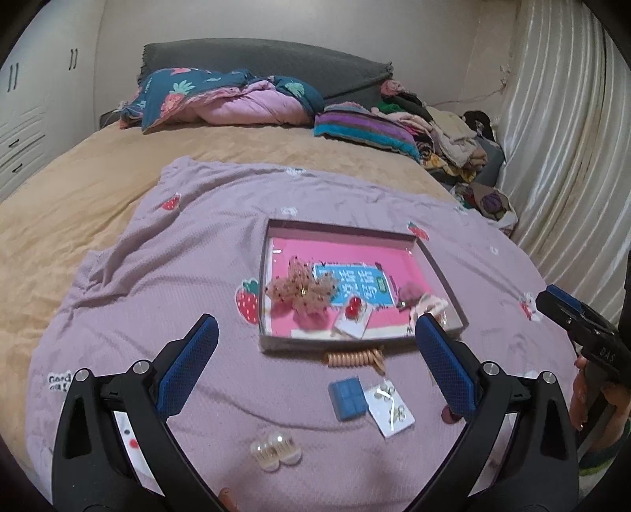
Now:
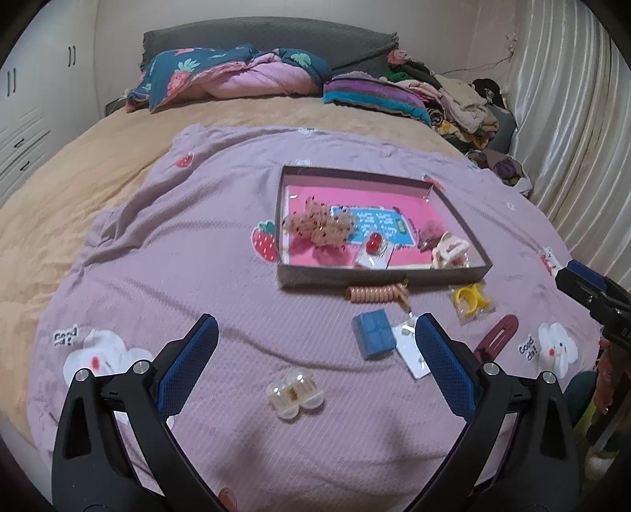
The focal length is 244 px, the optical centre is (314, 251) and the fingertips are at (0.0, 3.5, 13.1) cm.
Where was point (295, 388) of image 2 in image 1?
[275, 447]
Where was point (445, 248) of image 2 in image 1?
[423, 309]
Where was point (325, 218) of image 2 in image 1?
[307, 282]
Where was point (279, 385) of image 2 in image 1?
[261, 444]
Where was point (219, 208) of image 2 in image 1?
[203, 262]
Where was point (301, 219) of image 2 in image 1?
[284, 284]
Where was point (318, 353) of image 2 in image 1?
[296, 415]
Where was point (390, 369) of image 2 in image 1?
[362, 428]
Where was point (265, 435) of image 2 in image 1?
[250, 482]
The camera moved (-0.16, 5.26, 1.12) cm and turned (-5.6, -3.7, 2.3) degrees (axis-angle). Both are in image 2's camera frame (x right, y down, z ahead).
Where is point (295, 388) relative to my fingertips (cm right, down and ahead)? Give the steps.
In image 1: (275, 447)
Lens distortion: too large to triangulate
Estimated depth ≈ 17.1 cm
Right of the camera ≈ -1.5 cm
Down from the camera ≈ 11.0 cm
Offset = (right, down, depth) - fingertips = (-1.5, 11.0, 17.1) - (0.0, 3.5, 13.1) = (-1.5, 7.5, 4.0) cm
Would the fingertips close on that exact spot? no
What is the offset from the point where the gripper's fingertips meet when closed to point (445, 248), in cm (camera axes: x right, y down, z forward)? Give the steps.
In image 1: (423, 309)
Lens distortion: too large to triangulate
Estimated depth ≈ 30.9 cm
Right of the camera ≈ 18.4 cm
Down from the camera ≈ -0.4 cm
Offset = (right, down, depth) - fingertips = (18.4, -0.4, 30.9) - (0.0, 3.5, 13.1) = (18.4, -3.9, 17.8) cm
Would the fingertips close on that exact spot? no
